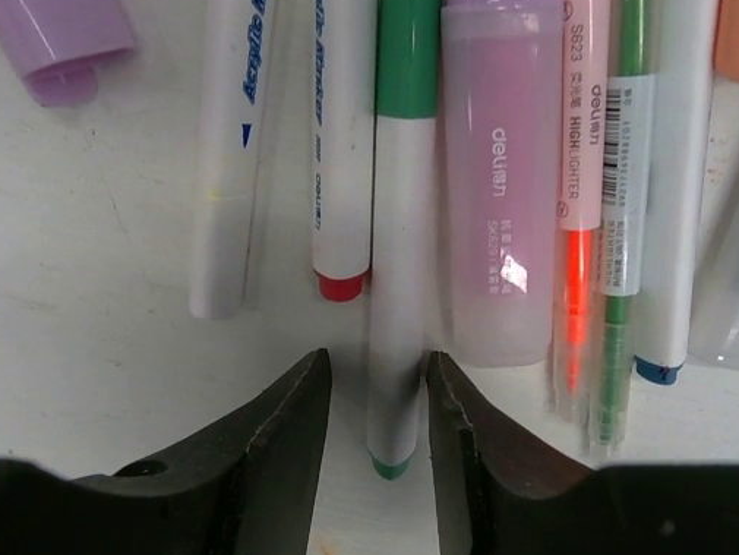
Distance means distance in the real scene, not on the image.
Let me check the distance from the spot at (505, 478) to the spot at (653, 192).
The distance separating the spot at (505, 478) and the spot at (653, 192) is roughly 0.084 m.

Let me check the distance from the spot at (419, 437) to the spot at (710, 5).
The distance separating the spot at (419, 437) and the spot at (710, 5) is roughly 0.121 m.

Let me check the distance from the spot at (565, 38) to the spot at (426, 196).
The distance separating the spot at (565, 38) and the spot at (426, 196) is roughly 0.043 m.

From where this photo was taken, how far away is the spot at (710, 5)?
In camera coordinates, the spot at (710, 5) has a depth of 0.108 m.

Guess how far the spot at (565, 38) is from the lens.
The distance between the camera and the spot at (565, 38) comes out to 0.114 m.

